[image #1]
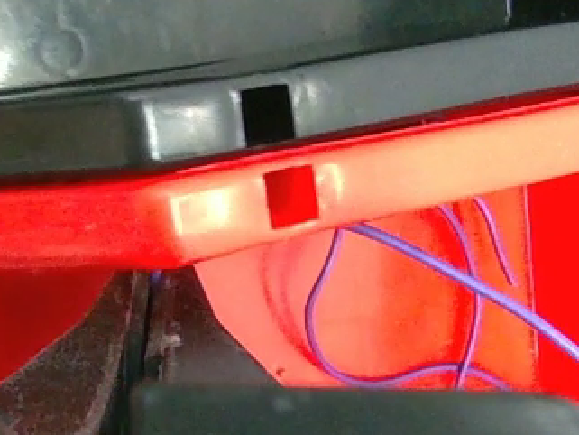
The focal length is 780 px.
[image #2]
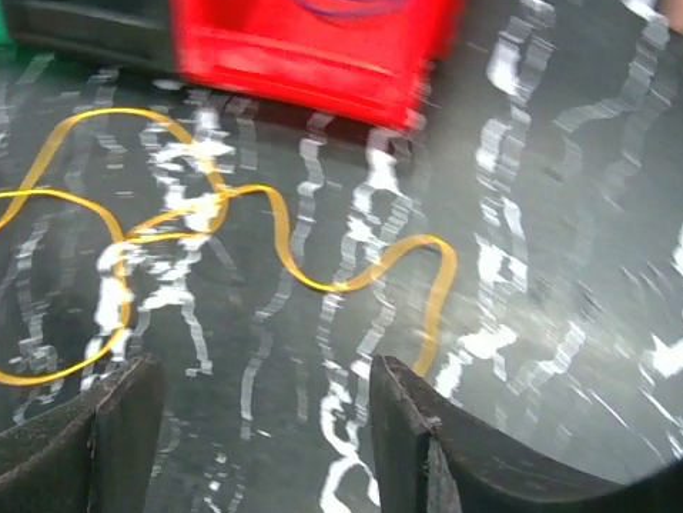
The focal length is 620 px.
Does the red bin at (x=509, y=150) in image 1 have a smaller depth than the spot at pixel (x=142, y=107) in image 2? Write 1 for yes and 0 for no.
1
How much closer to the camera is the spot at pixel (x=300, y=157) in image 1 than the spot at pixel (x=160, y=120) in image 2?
0.258 metres.
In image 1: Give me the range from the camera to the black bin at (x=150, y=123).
Roughly 0.087 metres.
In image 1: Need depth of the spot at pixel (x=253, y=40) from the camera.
Roughly 0.175 metres.
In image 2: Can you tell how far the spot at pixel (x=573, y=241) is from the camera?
Roughly 0.298 metres.
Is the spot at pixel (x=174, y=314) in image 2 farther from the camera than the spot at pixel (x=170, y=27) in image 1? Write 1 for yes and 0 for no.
1
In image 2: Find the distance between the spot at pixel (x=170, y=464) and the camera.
Roughly 0.302 metres.
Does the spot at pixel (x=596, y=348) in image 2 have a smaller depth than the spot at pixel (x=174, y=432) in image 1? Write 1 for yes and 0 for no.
0
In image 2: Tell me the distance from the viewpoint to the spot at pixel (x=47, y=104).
Roughly 0.368 metres.
